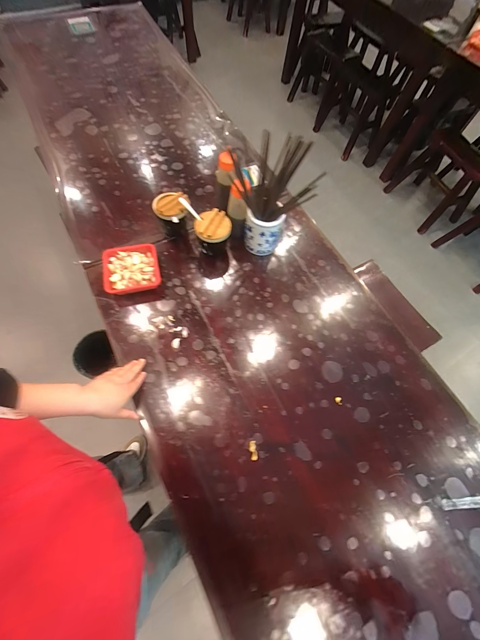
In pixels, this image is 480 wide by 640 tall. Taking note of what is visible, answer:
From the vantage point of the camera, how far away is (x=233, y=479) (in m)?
0.514

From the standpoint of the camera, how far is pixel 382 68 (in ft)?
6.142

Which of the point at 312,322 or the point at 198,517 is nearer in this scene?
the point at 198,517

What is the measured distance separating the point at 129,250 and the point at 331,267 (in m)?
0.545

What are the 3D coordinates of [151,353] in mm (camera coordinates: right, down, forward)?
(-209, 78, 602)

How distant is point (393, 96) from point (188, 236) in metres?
2.087

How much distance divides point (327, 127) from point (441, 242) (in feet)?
4.146

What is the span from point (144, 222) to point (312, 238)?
49.1 centimetres

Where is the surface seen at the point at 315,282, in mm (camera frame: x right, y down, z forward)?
(209, -104, 709)

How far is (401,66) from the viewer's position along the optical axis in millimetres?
1698

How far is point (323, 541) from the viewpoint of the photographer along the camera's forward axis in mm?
485

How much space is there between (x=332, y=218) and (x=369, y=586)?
1.745 meters

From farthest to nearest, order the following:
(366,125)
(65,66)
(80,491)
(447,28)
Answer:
1. (366,125)
2. (447,28)
3. (65,66)
4. (80,491)

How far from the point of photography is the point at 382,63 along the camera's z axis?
1.858 meters

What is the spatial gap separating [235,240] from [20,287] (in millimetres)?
1742

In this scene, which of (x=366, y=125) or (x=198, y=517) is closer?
(x=198, y=517)

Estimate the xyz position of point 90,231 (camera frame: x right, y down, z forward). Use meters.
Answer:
(-0.418, -0.247, 0.717)

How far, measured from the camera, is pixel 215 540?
47.3 cm

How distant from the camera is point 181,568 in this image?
0.981 metres

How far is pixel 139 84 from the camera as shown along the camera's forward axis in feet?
3.763

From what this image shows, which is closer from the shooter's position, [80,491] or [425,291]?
[80,491]

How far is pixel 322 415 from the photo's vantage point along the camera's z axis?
57.0 centimetres

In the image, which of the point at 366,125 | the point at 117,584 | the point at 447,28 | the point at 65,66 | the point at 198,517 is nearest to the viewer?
the point at 117,584
